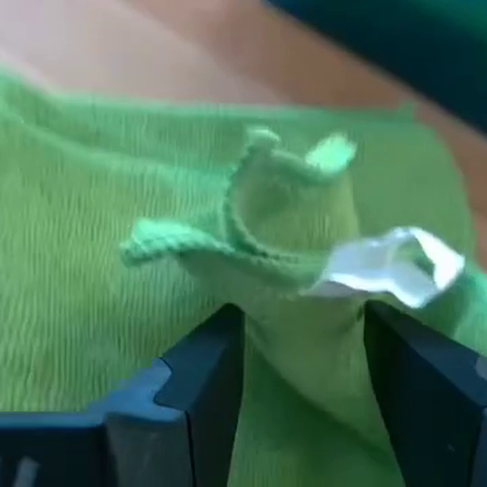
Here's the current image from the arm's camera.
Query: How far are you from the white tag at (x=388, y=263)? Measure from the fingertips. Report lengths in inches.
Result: 1.0 in.
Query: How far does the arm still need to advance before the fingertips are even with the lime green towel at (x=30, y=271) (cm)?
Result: 1.6 cm.
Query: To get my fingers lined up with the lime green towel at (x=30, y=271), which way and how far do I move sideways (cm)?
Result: 7.6 cm to the left.
